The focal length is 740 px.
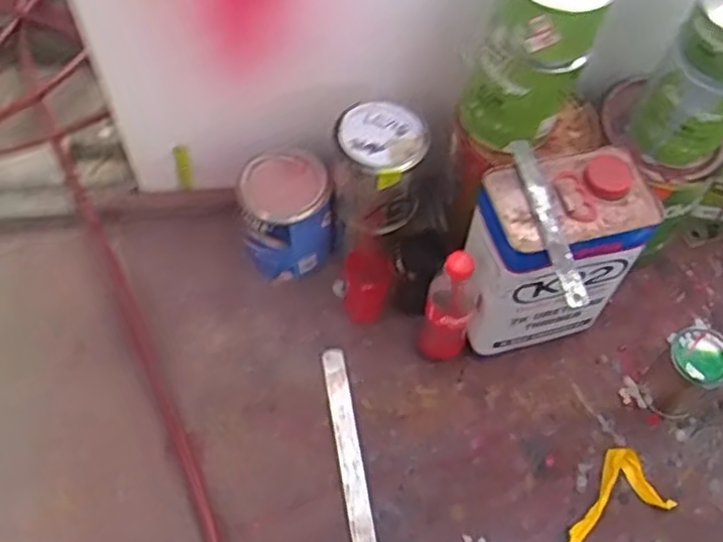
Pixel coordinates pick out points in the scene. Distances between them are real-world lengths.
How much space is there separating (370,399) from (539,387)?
0.683ft

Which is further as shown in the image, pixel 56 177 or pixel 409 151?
pixel 56 177

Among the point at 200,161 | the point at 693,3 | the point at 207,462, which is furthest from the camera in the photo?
the point at 200,161

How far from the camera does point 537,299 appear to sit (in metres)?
0.788

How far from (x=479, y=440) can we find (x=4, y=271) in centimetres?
62.4

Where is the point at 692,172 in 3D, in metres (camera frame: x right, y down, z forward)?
(0.390, -0.116, 0.849)

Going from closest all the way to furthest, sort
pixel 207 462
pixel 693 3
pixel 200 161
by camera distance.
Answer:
pixel 693 3 < pixel 207 462 < pixel 200 161

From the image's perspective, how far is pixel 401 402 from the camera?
0.876 meters

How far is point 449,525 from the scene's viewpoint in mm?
800

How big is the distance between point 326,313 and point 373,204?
0.172m

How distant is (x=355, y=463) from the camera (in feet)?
2.746

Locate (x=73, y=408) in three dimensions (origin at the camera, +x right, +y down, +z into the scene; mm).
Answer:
(-330, 159, 862)

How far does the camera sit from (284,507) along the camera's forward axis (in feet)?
2.642

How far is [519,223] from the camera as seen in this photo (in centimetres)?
71.9

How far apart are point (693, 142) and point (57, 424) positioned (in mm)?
792

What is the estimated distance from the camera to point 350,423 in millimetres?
862

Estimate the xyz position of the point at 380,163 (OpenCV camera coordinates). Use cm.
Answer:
(2.2, -11.6, 80.7)

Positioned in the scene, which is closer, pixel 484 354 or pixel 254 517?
pixel 254 517

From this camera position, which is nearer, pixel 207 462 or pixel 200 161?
pixel 207 462

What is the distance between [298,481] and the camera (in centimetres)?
82.3

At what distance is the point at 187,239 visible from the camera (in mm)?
1006

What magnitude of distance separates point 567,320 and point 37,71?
33.42 inches

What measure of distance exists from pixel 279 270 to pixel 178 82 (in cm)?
25.0
